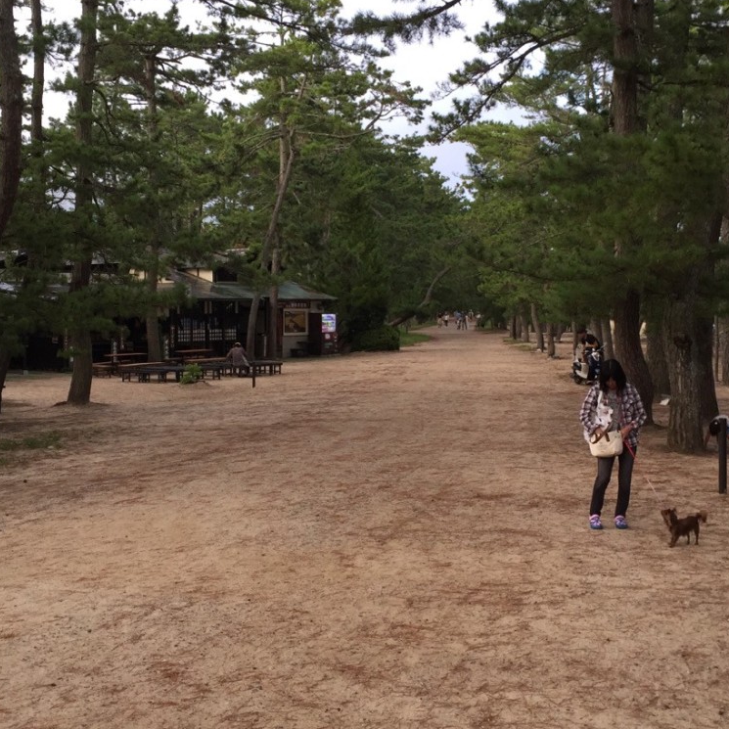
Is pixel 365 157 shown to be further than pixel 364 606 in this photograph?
Yes

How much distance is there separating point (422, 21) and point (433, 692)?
9401 millimetres

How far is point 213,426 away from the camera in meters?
15.5

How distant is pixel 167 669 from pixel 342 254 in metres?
37.3

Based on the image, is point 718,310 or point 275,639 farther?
point 718,310

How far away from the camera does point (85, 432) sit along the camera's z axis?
586 inches

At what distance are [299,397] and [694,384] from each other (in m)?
10.5

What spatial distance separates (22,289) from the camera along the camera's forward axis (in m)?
14.1

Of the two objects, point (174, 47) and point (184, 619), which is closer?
point (184, 619)

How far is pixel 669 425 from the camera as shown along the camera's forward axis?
40.4 feet

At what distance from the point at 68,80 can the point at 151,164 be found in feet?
6.98

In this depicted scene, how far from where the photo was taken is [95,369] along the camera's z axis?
2895 cm

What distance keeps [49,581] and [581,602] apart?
360 cm

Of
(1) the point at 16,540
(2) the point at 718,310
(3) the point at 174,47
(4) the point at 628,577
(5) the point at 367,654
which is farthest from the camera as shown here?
(3) the point at 174,47

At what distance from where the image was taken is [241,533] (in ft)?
25.0

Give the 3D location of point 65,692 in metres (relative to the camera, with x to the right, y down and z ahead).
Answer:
(-1.45, 1.59, 4.41)

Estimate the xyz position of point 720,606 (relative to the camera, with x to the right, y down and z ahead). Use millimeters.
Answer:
(2196, 1488, 5587)

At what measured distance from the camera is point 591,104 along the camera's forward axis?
1681 cm

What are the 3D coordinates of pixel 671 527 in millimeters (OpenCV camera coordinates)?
(2357, 1252, 6935)

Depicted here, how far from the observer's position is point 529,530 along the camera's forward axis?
7.63 meters

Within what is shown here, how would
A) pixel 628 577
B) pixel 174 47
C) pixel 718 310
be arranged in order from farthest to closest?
pixel 174 47 > pixel 718 310 > pixel 628 577

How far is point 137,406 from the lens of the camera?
19.3 m

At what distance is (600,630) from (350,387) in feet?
60.3
